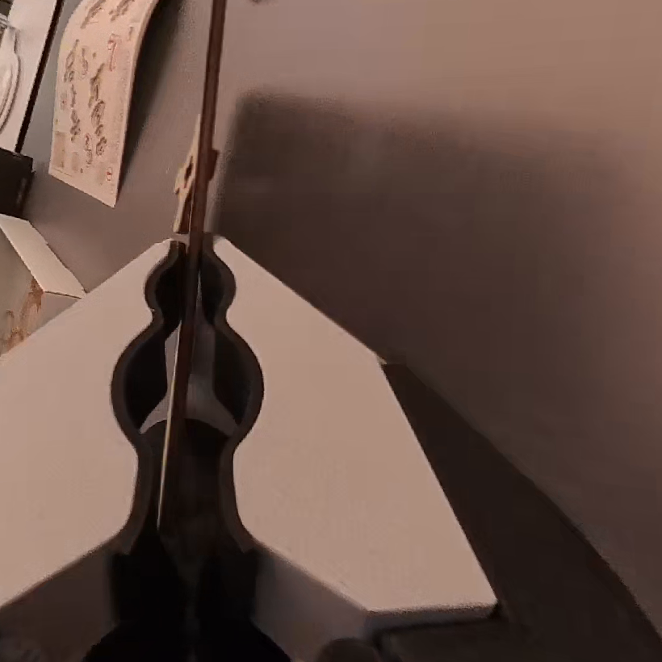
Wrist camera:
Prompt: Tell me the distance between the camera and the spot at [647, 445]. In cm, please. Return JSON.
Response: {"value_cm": 17.1}

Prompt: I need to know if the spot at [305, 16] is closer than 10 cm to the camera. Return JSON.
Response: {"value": false}

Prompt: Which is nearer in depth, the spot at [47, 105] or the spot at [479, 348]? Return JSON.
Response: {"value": "spot at [479, 348]"}

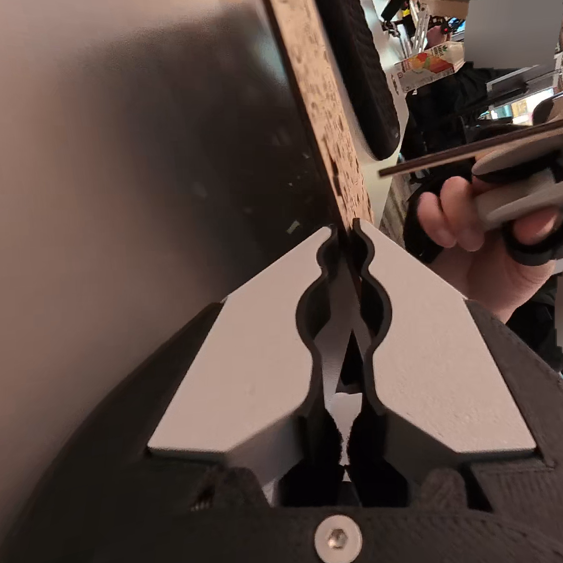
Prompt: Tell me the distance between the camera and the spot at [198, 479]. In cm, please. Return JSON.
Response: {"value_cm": 6.6}

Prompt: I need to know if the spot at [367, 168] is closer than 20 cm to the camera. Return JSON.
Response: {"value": false}

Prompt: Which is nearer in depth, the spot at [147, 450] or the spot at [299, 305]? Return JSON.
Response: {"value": "spot at [147, 450]"}

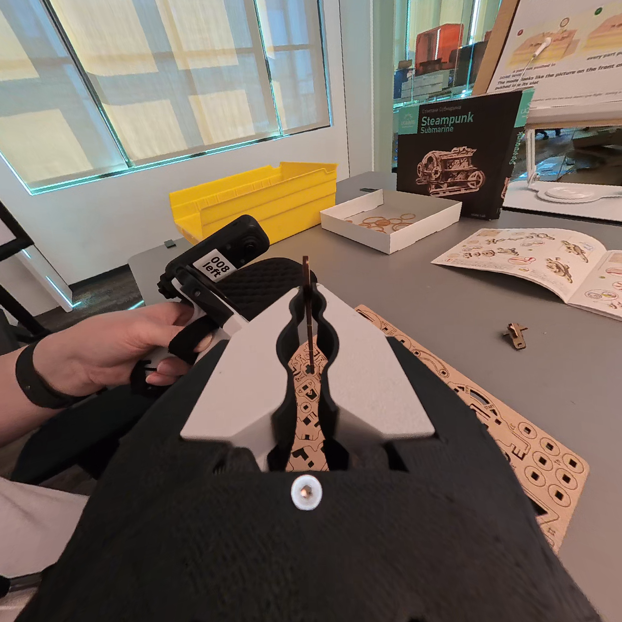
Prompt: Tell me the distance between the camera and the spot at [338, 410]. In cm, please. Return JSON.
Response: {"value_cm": 7.0}

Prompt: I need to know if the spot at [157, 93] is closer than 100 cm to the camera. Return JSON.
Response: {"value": false}

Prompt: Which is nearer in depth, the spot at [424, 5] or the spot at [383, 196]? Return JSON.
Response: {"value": "spot at [383, 196]"}

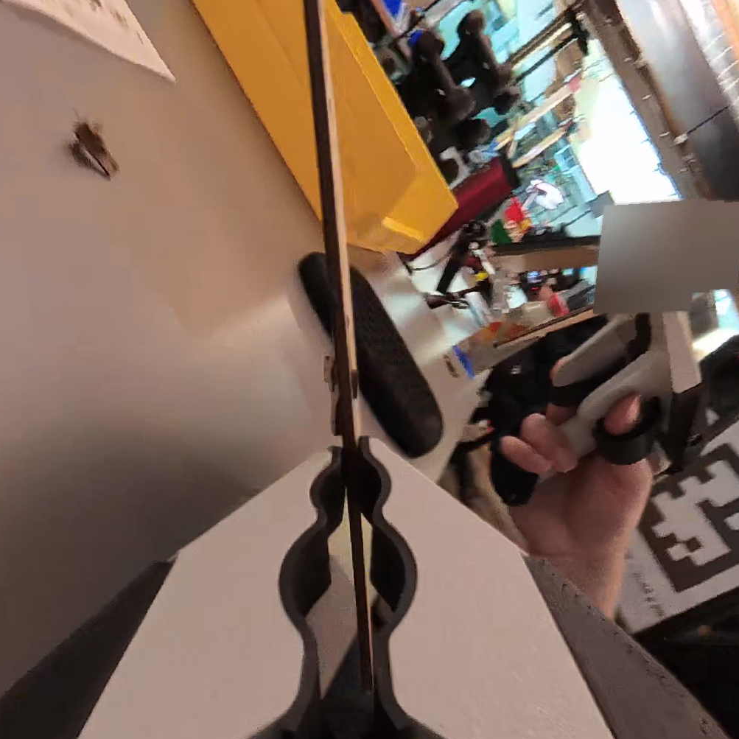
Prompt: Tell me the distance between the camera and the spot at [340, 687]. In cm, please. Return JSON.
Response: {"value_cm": 24.0}

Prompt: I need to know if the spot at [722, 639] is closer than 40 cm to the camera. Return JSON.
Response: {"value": false}

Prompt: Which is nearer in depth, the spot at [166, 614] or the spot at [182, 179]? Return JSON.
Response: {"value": "spot at [166, 614]"}

